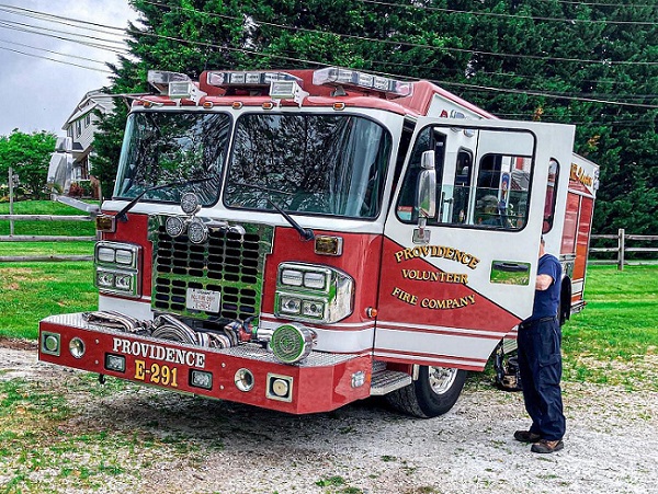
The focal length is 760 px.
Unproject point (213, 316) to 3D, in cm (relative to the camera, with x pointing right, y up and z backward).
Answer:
(-87, -52, -572)

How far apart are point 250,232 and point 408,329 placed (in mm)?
1379

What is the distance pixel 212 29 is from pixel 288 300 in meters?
19.2

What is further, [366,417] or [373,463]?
[366,417]

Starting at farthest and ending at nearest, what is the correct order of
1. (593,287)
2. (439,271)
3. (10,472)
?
1. (593,287)
2. (439,271)
3. (10,472)

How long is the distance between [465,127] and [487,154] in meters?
0.43

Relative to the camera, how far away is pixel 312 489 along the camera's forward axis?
15.9 feet

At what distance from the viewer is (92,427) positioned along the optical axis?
5750 mm

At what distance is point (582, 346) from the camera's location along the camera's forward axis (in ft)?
33.7

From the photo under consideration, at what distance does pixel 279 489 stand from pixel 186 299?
1690mm

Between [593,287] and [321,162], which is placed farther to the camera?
[593,287]

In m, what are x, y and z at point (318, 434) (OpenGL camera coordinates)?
(-0.08, -1.49, -6.04)

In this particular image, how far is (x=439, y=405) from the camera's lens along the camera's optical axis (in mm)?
6609

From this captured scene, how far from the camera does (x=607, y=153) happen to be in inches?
1075

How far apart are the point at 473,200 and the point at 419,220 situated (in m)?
0.45

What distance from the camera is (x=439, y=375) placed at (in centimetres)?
666

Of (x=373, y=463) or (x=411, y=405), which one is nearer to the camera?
(x=373, y=463)

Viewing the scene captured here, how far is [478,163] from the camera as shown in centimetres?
596

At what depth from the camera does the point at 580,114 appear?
88.2 feet

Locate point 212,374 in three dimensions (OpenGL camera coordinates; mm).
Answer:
(-798, -869, -5184)

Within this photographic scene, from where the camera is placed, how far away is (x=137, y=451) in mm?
5266

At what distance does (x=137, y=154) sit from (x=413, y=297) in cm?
257

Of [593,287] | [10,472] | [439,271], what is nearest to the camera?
[10,472]
